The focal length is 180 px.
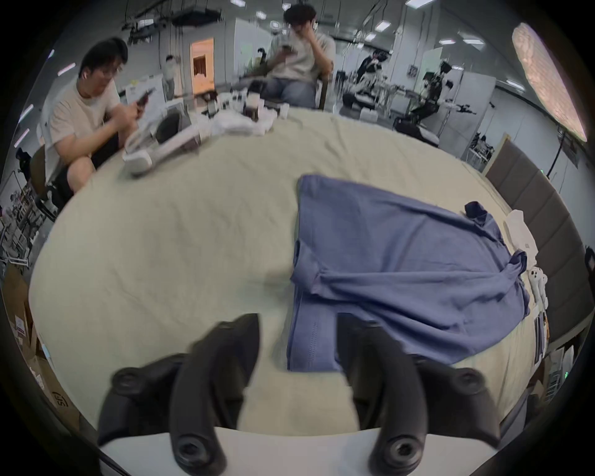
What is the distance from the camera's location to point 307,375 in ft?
0.43

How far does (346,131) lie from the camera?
517mm

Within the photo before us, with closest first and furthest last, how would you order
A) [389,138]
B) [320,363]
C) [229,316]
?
[320,363]
[229,316]
[389,138]

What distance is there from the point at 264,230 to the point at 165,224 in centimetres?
15.7

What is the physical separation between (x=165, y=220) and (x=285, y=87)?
1.18 metres

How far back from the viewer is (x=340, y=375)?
130mm

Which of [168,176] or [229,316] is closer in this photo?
[229,316]

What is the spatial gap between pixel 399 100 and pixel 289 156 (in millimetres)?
5018

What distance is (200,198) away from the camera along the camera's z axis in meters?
0.25

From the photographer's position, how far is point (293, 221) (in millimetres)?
239

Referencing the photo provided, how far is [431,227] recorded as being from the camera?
0.27 metres

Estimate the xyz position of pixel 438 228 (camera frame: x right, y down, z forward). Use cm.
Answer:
(27.3, -1.9, 27.1)

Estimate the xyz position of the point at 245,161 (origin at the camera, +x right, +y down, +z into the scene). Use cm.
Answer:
(-10.6, -15.6, 32.7)

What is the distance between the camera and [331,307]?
0.563ft

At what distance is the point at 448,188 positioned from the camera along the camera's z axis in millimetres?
393

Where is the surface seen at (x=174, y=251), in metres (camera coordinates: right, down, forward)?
(-0.159, 0.017, 0.192)

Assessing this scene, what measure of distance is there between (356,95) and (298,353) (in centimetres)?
417.6

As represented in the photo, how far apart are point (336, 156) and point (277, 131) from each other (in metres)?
0.21

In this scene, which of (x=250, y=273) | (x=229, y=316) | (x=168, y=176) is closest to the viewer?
(x=229, y=316)

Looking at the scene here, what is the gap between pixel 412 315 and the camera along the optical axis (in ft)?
0.55

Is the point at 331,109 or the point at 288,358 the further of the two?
the point at 331,109

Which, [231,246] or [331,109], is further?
[331,109]

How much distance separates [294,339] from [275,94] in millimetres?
1271
